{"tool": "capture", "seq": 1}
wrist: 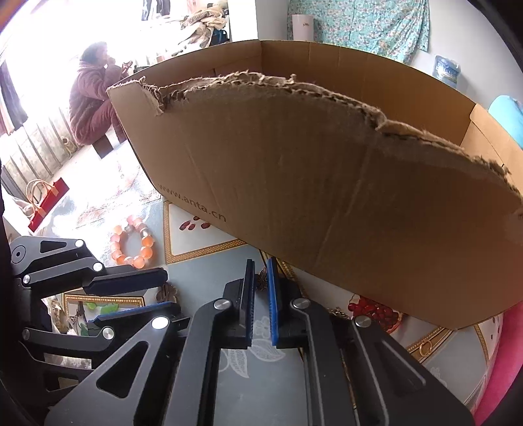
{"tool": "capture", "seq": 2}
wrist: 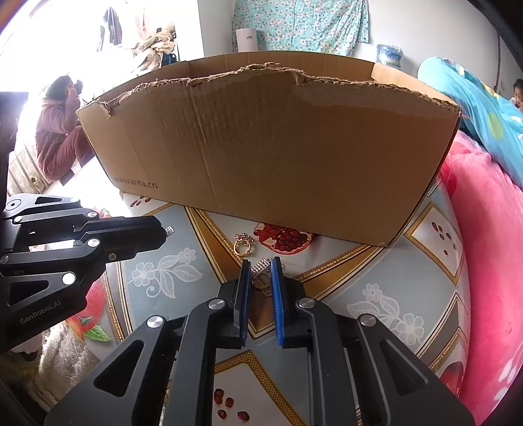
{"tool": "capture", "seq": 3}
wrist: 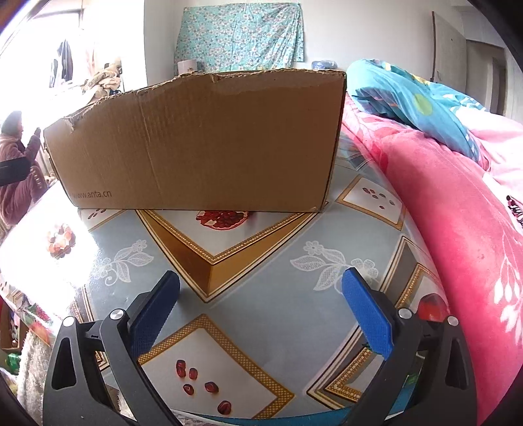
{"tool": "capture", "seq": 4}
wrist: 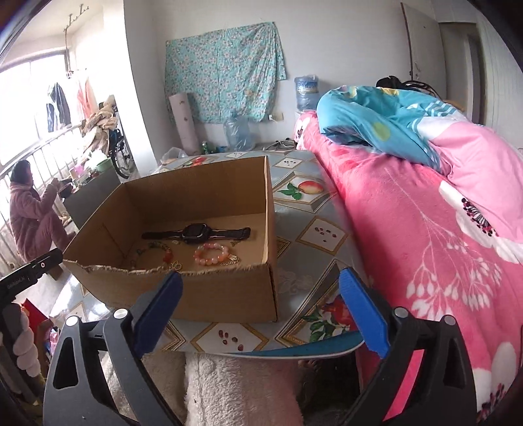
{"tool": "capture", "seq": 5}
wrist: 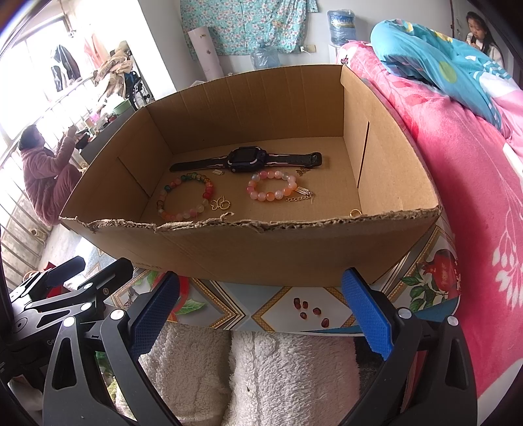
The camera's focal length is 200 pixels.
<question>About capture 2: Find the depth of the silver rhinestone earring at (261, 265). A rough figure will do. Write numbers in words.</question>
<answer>Five inches</answer>
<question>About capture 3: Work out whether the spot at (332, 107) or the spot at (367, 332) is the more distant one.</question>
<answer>The spot at (332, 107)</answer>
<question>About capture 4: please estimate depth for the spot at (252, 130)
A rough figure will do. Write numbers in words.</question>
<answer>Eighty-six inches</answer>
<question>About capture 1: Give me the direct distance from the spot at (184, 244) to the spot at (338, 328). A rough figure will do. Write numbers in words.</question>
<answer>Five inches</answer>
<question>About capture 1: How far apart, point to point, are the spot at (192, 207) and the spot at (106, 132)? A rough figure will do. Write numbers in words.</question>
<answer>Fifty-seven inches</answer>
